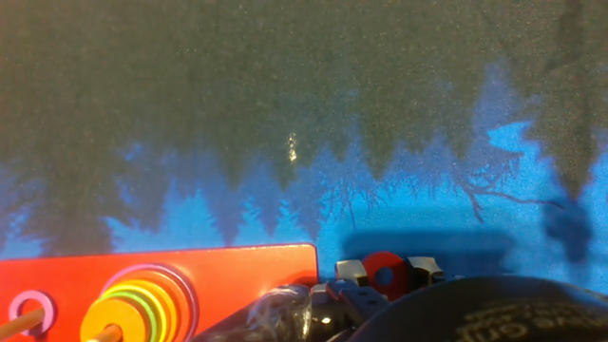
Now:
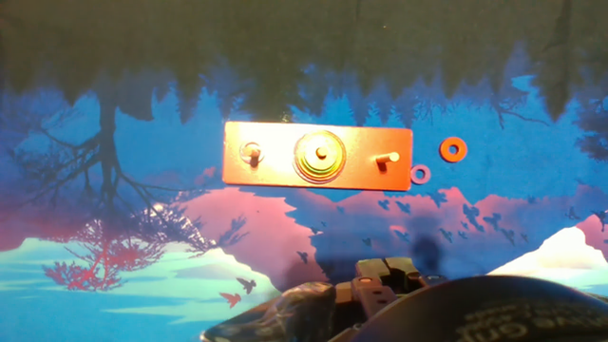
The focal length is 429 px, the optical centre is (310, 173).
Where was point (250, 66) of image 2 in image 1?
[35, 160]
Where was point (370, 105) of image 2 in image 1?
[245, 204]
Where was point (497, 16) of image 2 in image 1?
[450, 27]
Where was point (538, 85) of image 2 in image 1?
[537, 139]
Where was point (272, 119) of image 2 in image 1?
[76, 246]
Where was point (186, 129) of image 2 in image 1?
out of view
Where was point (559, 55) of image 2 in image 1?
[569, 81]
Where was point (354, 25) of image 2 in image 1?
[204, 70]
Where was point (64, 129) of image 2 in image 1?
out of view
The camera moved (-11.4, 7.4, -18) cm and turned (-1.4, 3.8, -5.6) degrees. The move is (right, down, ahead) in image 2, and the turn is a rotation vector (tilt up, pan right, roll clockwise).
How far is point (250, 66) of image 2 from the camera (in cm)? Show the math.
Match in image 1: (35, 160)
Lens distortion: small
With the camera's turn undone = (35, 160) rotated by (1.4, -3.8, 5.6) degrees = (-4, 119)
Disparity in x = -4 - 250 = -254 px
Pixels from centre = -4 - 310 = -314 px
Depth = (focal length * move right - pixels from centre * move ahead) / disparity = (429 * (-11.4) - (-314) * (-18)) / (-254) = (-4890.6 - 5652) / (-254) = -10542.6 / (-254) = 41.5 cm
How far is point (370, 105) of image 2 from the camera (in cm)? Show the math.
Match in image 1: (245, 204)
Lens distortion: small
With the camera's turn undone = (245, 204) rotated by (1.4, -3.8, 5.6) degrees = (213, 186)
Disparity in x = 213 - 370 = -157 px
Pixels from centre = 213 - 310 = -97 px
Depth = (focal length * move right - pixels from centre * move ahead) / disparity = (429 * (-11.4) - (-97) * (-18)) / (-157) = (-4890.6 - 1746) / (-157) = -6636.6 / (-157) = 42.3 cm
